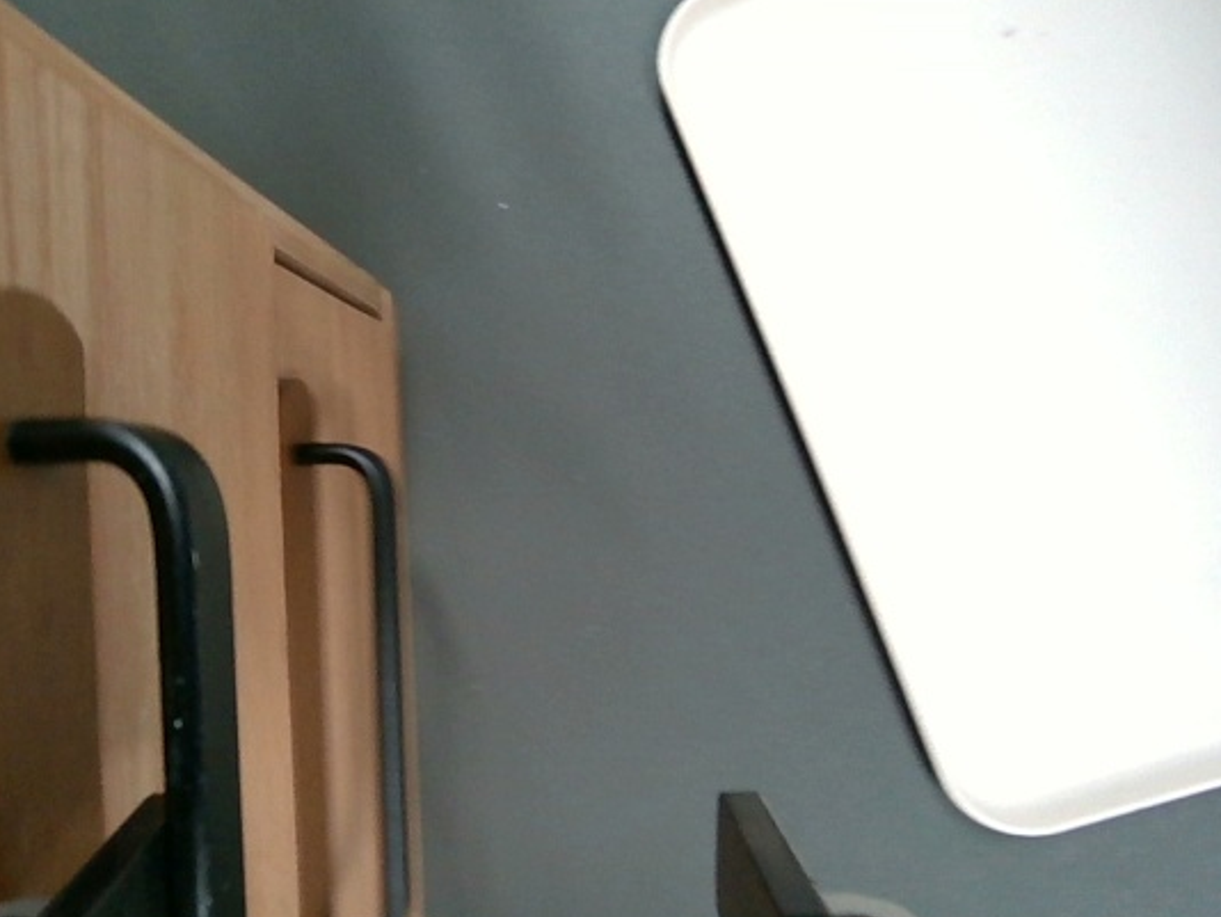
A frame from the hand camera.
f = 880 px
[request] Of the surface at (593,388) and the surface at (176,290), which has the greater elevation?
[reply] surface at (176,290)
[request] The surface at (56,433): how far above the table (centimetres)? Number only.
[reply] 25.9
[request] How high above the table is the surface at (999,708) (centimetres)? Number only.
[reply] 0.0
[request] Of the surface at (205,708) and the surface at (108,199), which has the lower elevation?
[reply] surface at (108,199)
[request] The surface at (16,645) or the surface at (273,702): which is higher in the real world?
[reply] surface at (16,645)
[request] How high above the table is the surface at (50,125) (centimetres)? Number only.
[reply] 23.6
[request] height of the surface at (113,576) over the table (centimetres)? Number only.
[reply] 23.3
